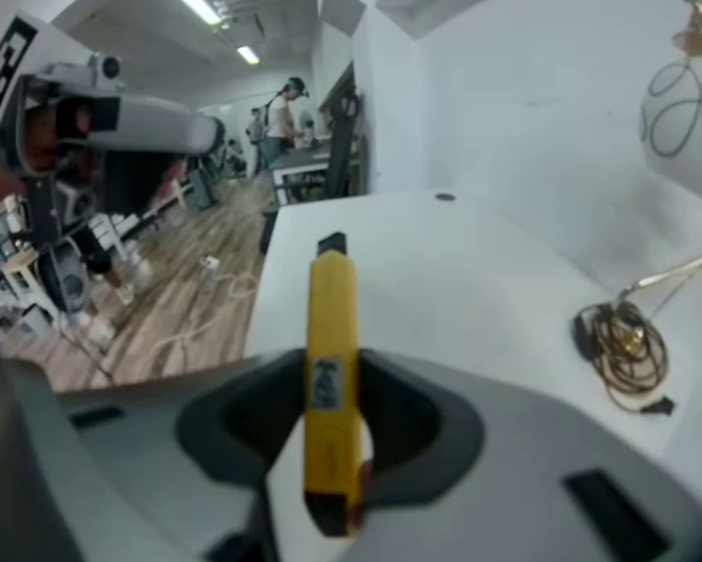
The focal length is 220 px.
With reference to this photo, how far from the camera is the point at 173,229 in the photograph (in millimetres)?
2638

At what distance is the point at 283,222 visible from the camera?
563 millimetres

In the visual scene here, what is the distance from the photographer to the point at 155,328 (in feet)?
3.933

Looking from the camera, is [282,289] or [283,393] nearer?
[283,393]

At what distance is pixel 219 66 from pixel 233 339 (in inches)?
279.63

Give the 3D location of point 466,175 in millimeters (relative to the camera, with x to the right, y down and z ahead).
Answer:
(396, -340, 624)

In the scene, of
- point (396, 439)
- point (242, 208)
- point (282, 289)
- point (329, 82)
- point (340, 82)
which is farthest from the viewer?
point (242, 208)

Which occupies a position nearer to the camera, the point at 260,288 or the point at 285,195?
the point at 260,288

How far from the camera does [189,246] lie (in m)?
2.146

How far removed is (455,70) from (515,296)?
721 millimetres

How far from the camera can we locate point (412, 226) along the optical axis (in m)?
0.499

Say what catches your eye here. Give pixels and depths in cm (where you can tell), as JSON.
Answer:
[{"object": "white table", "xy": [441, 262], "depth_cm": 38.6}, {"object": "wire lamp", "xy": [698, 116]}, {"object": "knife", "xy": [329, 336], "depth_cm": 11.3}]

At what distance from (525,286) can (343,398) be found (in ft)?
1.201

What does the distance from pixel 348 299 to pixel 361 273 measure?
25.5 cm

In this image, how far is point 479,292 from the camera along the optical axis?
0.320 metres

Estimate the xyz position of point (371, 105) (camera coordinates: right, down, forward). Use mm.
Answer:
(108, -797, 788)

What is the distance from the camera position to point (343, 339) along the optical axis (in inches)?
4.45

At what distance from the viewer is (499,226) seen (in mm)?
476
